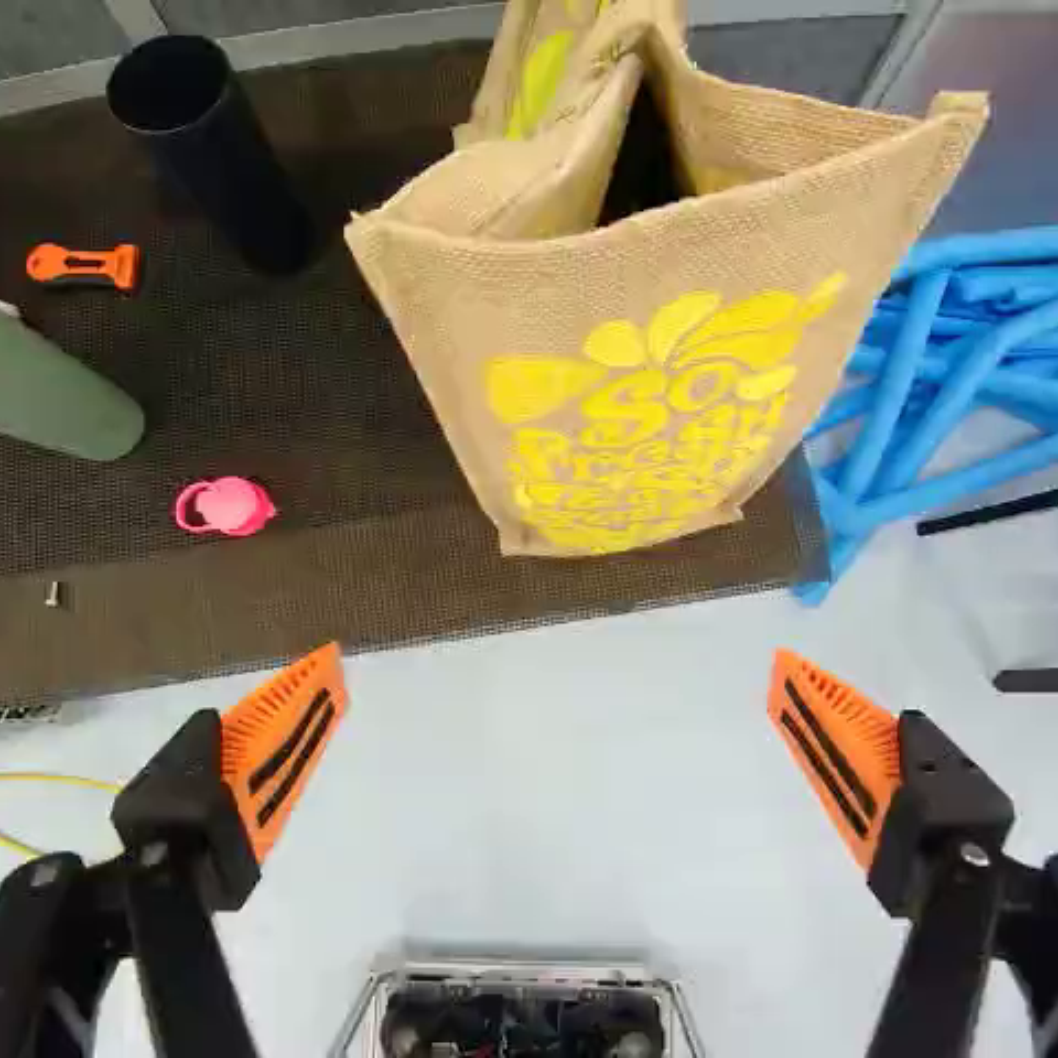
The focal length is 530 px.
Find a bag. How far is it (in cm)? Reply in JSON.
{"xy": [640, 389], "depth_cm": 23.3}
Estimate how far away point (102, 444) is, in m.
0.448
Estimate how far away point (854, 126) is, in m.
0.175
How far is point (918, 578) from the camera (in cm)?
113.4
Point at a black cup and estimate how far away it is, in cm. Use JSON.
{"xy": [208, 148], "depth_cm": 36.2}
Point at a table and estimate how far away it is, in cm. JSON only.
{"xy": [120, 594], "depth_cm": 46.0}
